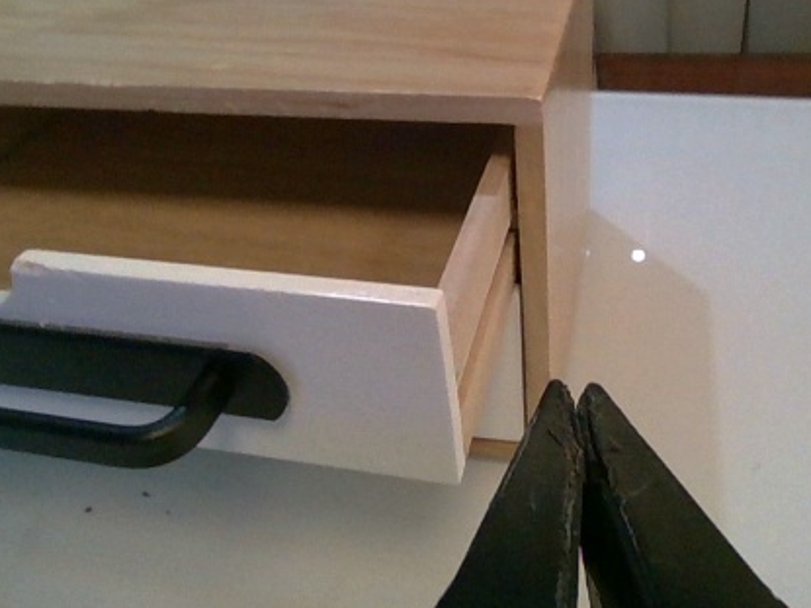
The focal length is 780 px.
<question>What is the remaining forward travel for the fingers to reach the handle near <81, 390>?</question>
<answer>~118 mm</answer>
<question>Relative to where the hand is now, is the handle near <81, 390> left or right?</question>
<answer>Left</answer>
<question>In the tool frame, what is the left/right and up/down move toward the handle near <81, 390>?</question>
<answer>149 mm left / 102 mm down</answer>
